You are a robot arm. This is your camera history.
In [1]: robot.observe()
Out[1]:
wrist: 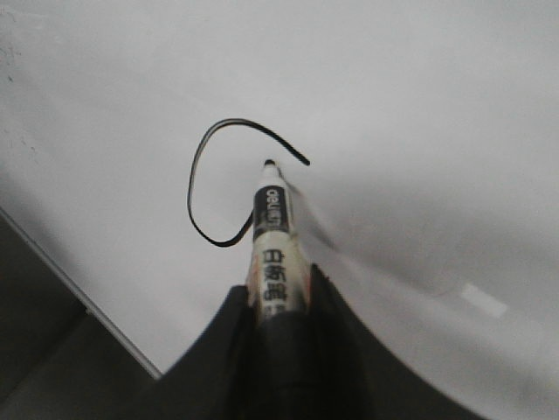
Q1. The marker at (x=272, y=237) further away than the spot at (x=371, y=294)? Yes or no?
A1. No.

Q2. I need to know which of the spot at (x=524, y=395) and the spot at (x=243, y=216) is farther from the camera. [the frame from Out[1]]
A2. The spot at (x=243, y=216).

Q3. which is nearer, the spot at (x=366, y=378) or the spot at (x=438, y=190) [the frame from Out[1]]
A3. The spot at (x=366, y=378).

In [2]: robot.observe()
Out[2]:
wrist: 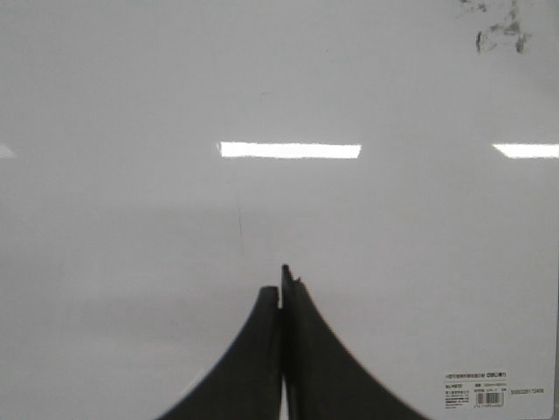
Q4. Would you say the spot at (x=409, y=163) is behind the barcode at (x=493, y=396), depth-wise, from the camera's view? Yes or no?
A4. Yes.

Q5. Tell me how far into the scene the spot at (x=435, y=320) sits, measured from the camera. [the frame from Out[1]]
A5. ~6.7 inches.

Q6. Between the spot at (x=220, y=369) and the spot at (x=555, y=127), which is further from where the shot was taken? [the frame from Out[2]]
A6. The spot at (x=555, y=127).

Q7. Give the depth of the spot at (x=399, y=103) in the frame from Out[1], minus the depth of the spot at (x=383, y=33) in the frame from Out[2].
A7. -8.3 inches.

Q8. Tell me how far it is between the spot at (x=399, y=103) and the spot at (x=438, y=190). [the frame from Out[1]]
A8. ~1.3 inches.

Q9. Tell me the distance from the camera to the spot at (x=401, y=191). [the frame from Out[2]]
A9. ~13.3 inches.

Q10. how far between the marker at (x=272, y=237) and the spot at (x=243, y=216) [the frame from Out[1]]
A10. ~3.3 inches.

